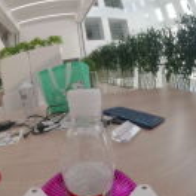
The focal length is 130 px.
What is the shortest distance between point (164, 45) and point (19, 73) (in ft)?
9.950

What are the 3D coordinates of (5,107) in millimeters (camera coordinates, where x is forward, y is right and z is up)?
(926, -811, -53)

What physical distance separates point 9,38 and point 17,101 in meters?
7.238

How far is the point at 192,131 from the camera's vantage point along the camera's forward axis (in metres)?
0.348

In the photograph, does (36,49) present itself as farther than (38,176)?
Yes

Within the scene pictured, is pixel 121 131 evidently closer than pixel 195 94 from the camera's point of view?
Yes

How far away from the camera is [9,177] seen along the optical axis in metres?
0.204

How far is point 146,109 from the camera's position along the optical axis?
629 millimetres

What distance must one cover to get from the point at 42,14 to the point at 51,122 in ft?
23.842

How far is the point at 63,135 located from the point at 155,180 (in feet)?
1.065

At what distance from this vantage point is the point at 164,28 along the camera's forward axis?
200.4cm

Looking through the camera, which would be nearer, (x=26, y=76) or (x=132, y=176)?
(x=132, y=176)

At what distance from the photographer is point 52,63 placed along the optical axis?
2664 millimetres

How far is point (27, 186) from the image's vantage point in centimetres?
18.7

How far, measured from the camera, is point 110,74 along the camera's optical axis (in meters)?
4.117

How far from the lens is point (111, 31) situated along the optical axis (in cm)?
617.9

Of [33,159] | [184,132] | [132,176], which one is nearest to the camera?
[132,176]

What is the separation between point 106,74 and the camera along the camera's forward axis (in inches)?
170.82

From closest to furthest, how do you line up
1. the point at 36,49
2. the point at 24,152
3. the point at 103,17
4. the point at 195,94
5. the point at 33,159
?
the point at 33,159 → the point at 24,152 → the point at 195,94 → the point at 36,49 → the point at 103,17

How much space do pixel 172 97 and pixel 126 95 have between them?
1.194 feet

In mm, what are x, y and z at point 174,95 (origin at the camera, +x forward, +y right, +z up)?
(914, 615, 40)

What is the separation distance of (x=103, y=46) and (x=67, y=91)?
153.22 inches

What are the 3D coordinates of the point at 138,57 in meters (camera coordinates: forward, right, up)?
(2.828, 0.950, 0.976)
